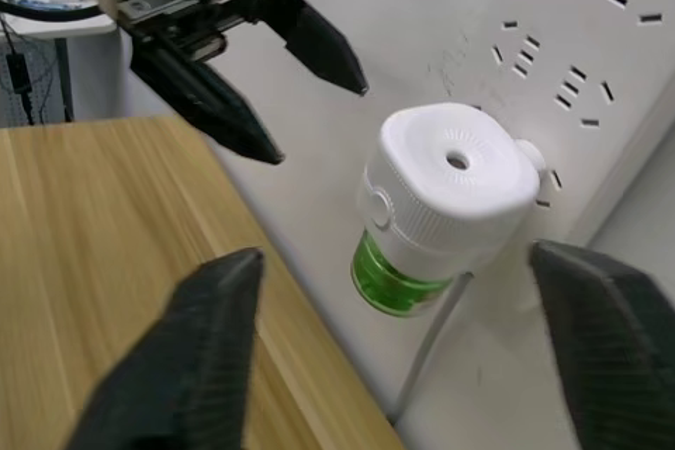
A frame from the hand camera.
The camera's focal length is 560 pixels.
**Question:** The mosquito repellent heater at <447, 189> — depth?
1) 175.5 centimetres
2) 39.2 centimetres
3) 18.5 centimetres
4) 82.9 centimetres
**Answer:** 3) 18.5 centimetres

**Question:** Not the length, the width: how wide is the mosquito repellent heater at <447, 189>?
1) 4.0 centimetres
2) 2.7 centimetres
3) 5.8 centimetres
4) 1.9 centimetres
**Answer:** 3) 5.8 centimetres

